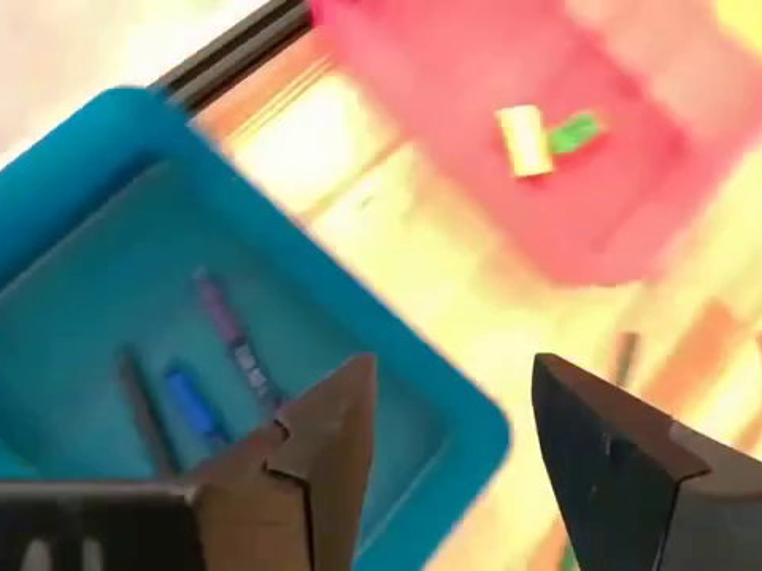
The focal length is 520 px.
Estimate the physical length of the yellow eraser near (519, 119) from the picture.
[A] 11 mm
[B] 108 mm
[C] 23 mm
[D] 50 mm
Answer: D
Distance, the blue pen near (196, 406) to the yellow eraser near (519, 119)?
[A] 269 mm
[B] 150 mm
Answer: A
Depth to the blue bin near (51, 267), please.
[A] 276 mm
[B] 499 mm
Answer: A
